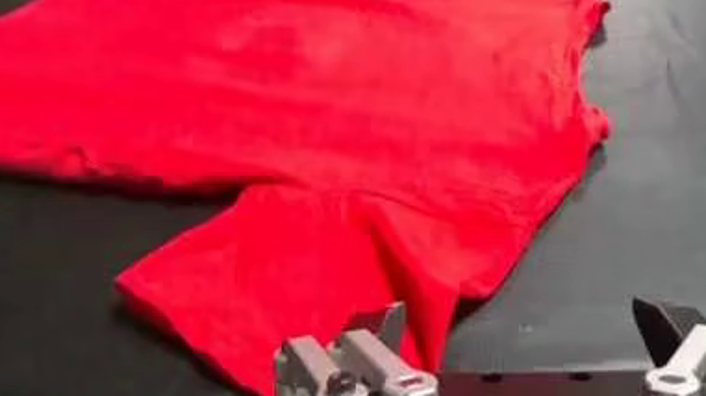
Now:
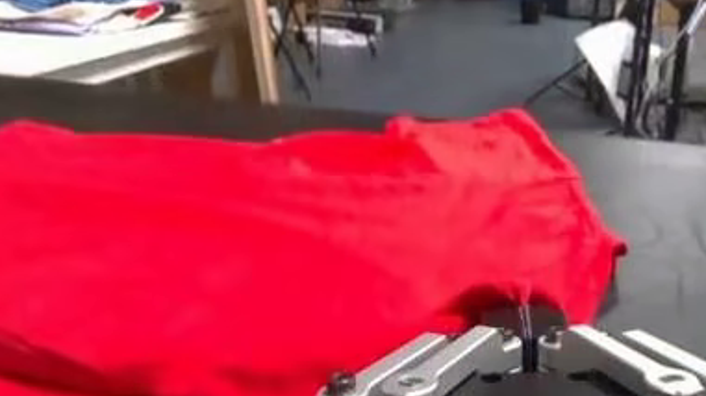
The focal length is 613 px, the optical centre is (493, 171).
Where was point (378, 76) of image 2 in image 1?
out of view
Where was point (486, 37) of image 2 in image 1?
out of view
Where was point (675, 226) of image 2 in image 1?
[662, 23]
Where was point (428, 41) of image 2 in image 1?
out of view
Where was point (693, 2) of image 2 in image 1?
out of view
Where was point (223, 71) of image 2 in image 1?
out of view
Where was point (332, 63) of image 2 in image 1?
out of view
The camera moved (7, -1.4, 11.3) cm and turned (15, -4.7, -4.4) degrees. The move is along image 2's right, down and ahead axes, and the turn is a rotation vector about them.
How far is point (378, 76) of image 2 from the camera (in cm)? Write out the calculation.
Same point in image 1: out of view, so can't triangulate
Estimated depth ≈ 380.8 cm
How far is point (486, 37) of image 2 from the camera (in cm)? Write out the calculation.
Same point in image 1: out of view, so can't triangulate
Estimated depth ≈ 498.4 cm
